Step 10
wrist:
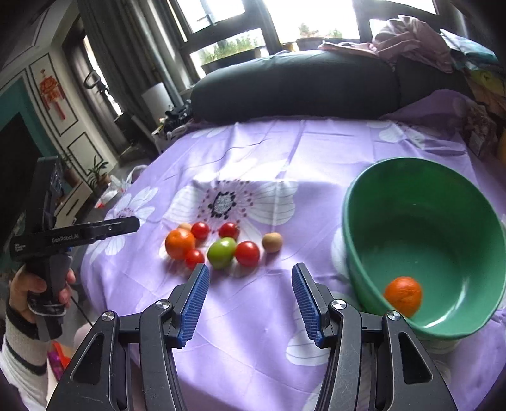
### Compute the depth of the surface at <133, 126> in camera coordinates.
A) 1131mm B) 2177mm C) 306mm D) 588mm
A

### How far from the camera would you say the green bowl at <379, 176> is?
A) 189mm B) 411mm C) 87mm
A

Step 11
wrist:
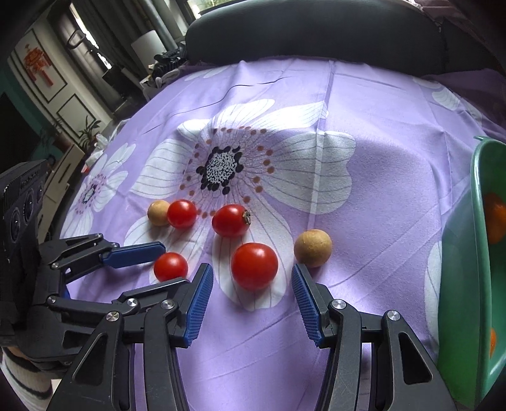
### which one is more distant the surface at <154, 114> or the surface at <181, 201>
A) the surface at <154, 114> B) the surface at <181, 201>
A

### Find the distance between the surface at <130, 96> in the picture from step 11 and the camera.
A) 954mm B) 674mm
A

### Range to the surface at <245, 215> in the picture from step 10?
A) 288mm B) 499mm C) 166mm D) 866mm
A

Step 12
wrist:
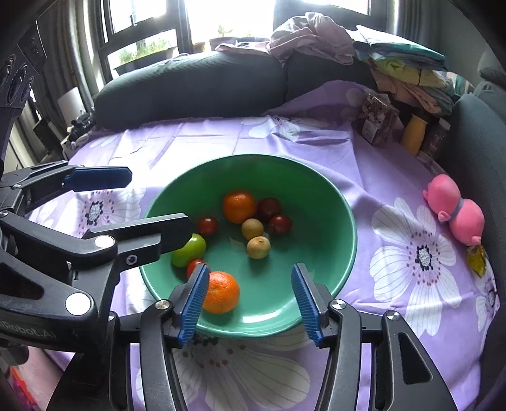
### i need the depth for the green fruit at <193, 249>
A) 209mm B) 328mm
A

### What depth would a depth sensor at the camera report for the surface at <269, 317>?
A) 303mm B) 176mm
B

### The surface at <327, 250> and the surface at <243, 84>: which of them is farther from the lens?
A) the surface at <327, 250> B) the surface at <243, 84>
B

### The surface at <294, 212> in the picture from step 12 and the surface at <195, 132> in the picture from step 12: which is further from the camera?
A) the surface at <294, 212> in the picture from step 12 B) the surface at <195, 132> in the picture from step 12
B

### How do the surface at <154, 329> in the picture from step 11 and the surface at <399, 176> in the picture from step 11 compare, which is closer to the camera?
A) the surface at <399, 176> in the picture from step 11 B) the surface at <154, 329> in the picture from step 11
B

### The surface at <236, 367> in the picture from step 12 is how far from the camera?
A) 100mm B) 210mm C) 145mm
C

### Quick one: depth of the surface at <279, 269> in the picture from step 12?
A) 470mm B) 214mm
B

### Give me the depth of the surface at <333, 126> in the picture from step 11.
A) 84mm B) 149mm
B

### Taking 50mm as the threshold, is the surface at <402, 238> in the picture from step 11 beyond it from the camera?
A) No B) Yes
B

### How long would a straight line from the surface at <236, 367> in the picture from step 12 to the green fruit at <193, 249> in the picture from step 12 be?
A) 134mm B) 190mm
A

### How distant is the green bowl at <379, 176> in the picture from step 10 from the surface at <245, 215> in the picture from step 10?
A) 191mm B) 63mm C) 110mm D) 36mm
A

